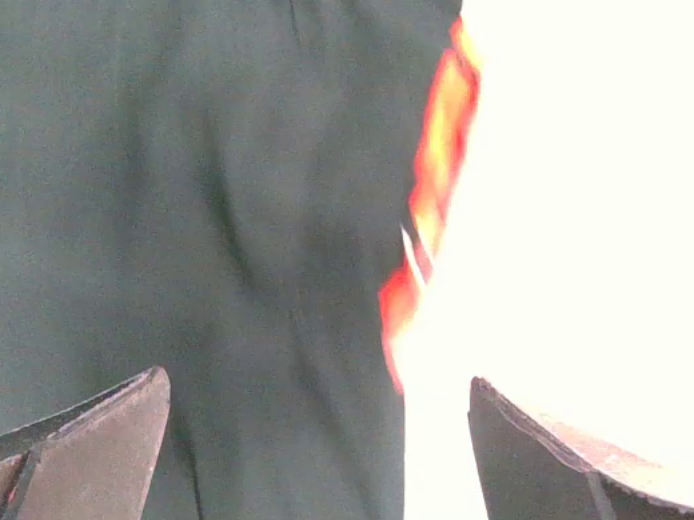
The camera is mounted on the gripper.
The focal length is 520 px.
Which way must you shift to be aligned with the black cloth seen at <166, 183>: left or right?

Left

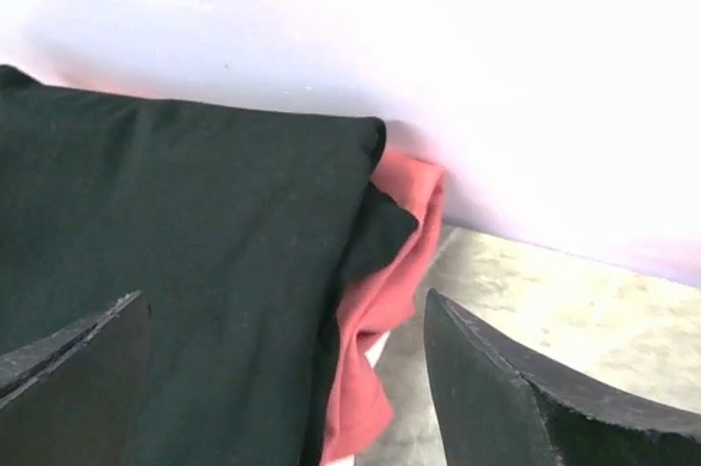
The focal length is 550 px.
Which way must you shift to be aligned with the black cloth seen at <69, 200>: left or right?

Left

